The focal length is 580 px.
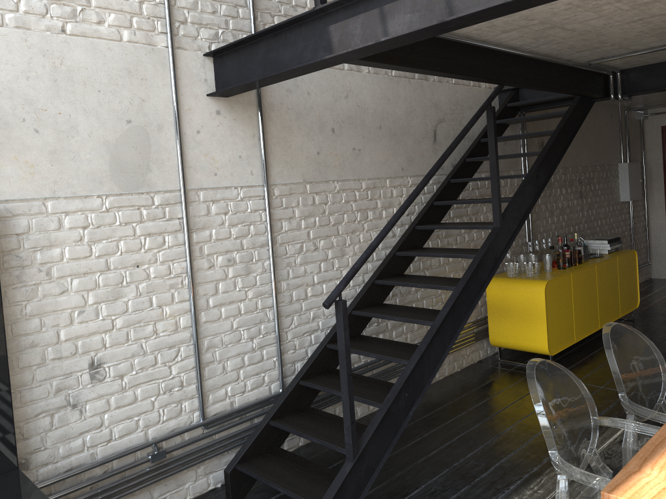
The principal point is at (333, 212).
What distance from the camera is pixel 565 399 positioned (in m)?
2.20

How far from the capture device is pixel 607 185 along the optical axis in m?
7.43

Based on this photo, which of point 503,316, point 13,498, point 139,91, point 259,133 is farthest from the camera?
point 503,316

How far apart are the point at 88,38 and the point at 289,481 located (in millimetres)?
2453

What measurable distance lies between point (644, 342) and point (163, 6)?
299cm

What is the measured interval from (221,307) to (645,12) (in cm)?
283

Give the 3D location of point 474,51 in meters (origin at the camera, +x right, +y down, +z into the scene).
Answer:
(0.84, -0.95, 3.41)

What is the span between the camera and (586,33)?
342 cm

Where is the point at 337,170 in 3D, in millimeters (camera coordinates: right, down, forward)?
(30, -292, 4040)

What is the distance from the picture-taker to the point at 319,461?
139 inches

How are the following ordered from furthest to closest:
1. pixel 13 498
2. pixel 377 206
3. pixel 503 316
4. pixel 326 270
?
pixel 503 316 > pixel 377 206 > pixel 326 270 > pixel 13 498

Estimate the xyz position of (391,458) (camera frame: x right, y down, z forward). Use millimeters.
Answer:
(359, 1505, 3514)

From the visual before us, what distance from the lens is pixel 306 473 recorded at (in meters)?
2.99

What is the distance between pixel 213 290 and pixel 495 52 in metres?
2.24

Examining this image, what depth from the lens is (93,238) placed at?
2.86 metres

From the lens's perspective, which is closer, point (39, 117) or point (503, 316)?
point (39, 117)

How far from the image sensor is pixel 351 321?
379 centimetres

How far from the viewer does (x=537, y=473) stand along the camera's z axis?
10.5 ft

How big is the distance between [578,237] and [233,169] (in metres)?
3.71

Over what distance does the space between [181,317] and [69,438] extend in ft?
2.58

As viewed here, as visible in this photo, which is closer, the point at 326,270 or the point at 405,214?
the point at 326,270

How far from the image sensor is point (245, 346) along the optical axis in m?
3.47

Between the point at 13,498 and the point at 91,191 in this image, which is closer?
the point at 13,498
